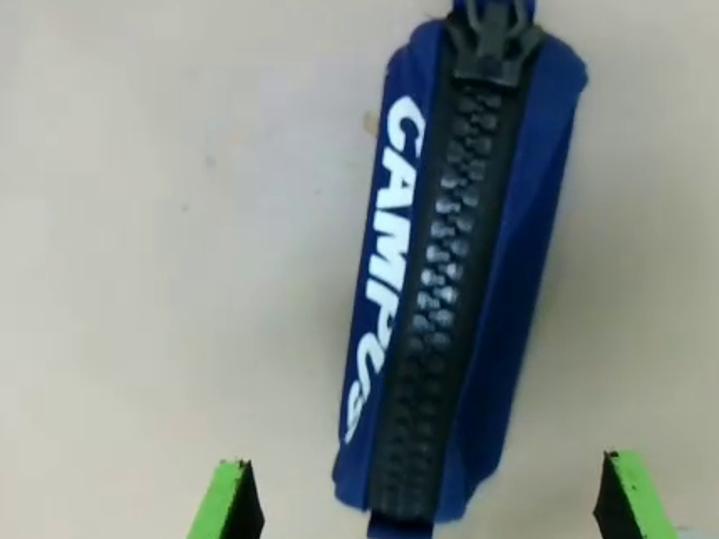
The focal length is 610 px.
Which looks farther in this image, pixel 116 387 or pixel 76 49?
pixel 116 387

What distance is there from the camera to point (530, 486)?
1.024ft

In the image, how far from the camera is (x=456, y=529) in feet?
1.060

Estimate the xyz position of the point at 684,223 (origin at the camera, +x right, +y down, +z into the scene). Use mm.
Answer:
(160, -25, 272)

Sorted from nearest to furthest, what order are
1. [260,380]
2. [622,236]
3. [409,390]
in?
[409,390]
[622,236]
[260,380]

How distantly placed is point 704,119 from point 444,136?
0.160m

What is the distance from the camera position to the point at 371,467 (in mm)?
225

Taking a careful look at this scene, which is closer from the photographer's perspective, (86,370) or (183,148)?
(183,148)

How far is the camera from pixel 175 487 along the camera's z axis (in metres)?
0.335

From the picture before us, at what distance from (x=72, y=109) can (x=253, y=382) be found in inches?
6.82

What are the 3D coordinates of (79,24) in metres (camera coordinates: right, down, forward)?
(-0.145, -0.129, 0.277)

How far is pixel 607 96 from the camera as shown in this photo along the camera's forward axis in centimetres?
26.3

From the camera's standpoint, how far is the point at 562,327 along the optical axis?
290 mm

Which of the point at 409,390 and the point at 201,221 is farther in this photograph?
the point at 201,221

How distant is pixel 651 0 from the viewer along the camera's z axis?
0.250m

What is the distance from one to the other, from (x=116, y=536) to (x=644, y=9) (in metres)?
0.430

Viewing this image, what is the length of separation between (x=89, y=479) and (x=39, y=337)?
0.095 metres

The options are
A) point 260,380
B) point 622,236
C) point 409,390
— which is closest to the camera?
point 409,390

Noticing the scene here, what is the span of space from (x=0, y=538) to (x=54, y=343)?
0.183 m

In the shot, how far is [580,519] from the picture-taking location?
0.314 m

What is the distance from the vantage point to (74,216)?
0.301m

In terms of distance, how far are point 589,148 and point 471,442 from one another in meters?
0.146

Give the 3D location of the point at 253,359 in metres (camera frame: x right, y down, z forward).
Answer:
(-0.055, 0.046, 0.309)
